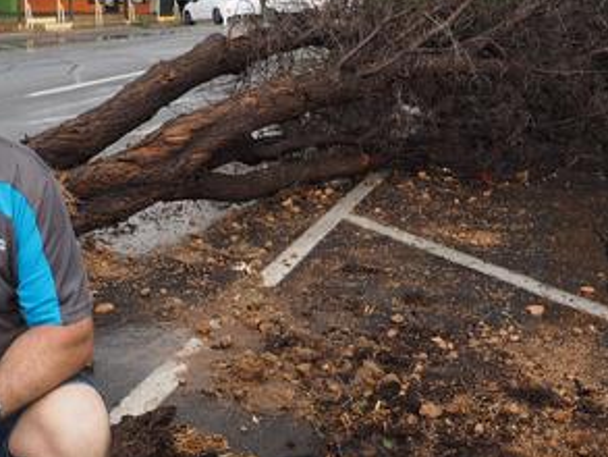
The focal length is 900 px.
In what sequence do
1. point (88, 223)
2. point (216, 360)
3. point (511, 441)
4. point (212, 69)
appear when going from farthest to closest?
point (212, 69)
point (88, 223)
point (216, 360)
point (511, 441)

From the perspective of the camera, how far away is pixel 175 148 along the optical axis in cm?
551

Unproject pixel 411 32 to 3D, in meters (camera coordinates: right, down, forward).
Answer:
(0.79, -1.46, 6.94)

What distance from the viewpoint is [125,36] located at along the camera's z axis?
29.4 metres

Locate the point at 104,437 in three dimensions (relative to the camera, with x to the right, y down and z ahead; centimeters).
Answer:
(-50, 53, 223)

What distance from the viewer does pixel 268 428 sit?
3325 millimetres

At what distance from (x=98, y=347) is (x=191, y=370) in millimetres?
502

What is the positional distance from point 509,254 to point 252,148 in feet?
6.61

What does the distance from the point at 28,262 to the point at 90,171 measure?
302 cm

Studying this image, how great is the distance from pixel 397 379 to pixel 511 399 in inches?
17.6

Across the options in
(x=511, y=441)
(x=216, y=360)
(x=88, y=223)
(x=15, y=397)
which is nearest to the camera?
(x=15, y=397)

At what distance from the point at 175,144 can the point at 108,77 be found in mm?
10004

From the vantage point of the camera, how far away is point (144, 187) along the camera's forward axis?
5284 mm

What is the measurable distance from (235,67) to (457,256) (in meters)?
2.42

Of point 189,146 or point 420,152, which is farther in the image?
point 420,152

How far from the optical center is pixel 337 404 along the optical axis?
353 cm

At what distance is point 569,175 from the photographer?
27.2 ft

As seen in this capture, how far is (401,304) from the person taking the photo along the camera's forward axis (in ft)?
15.5

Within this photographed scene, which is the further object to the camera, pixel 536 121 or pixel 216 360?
pixel 536 121

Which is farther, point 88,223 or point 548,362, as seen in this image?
point 88,223

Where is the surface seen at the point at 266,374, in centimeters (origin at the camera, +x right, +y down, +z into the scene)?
(-16, 61, 378)

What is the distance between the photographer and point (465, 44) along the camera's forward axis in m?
7.07

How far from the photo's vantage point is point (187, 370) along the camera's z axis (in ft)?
12.6
